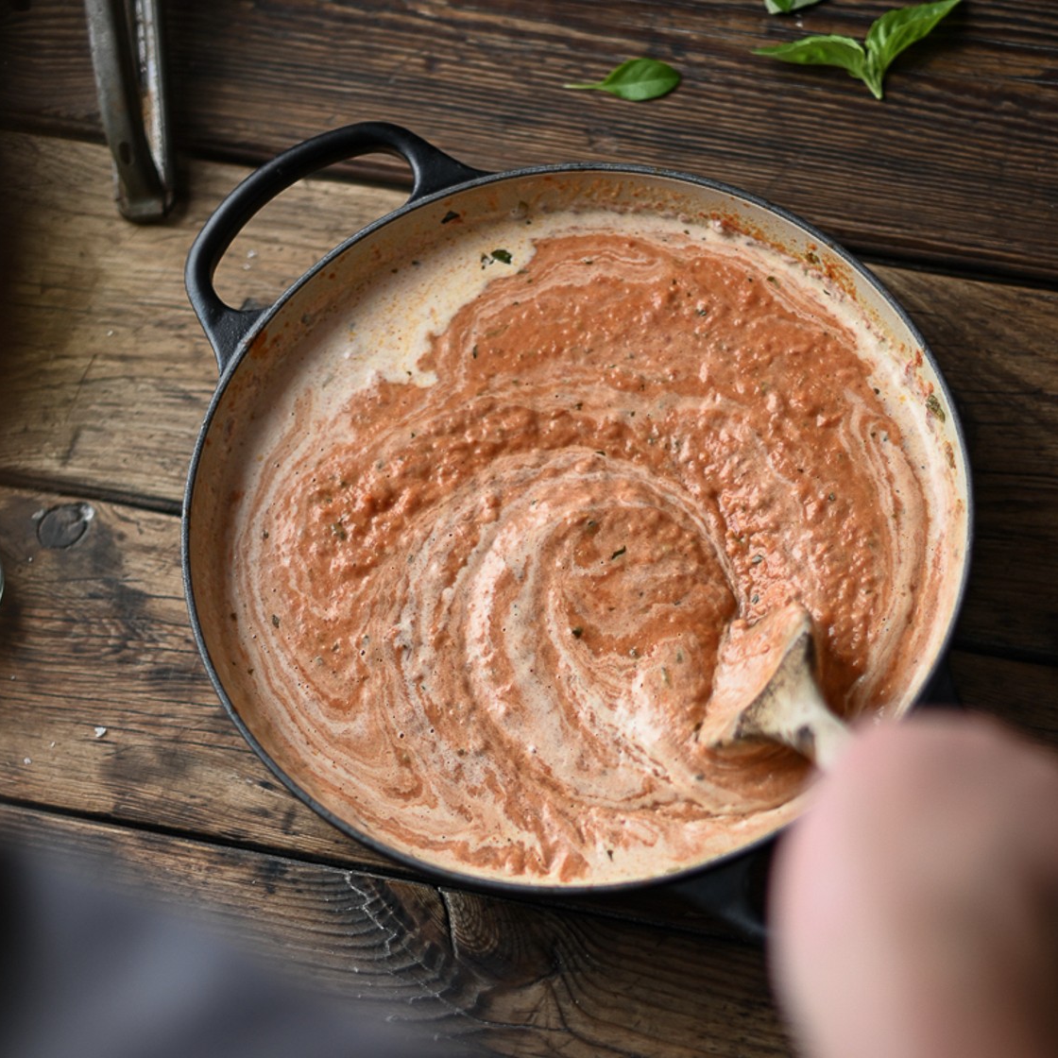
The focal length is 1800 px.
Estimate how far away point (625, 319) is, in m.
0.716
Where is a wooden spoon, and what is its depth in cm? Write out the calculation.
Pixel: (773, 690)
Endpoints: (743, 622), (823, 769)
Size in pixels = sqrt((823 - 743)**2 + (769 - 622)**2) = 167 px
Physical size ~ 5.9 cm
Distance from the camera = focal length * physical size / size in pixels = 1800 * 5.9 / 167 = 63.6 cm
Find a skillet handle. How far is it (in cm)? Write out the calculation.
Pixel: (277, 182)
Endpoints: (186, 292), (409, 132)
Size in pixels = sqrt((409 - 186)**2 + (292 - 132)**2) = 274 px
Physical size ~ 10.6 cm
Distance from the camera = focal length * physical size / size in pixels = 1800 * 10.6 / 274 = 69.6 cm
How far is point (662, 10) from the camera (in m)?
0.778
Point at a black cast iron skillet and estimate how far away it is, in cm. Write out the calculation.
Pixel: (416, 222)
Endpoints: (190, 263), (942, 668)
Size in pixels = sqrt((942 - 190)**2 + (668 - 263)**2) = 854 px
Physical size ~ 33.0 cm
Distance from the camera = focal length * physical size / size in pixels = 1800 * 33.0 / 854 = 69.6 cm
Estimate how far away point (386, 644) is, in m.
0.689
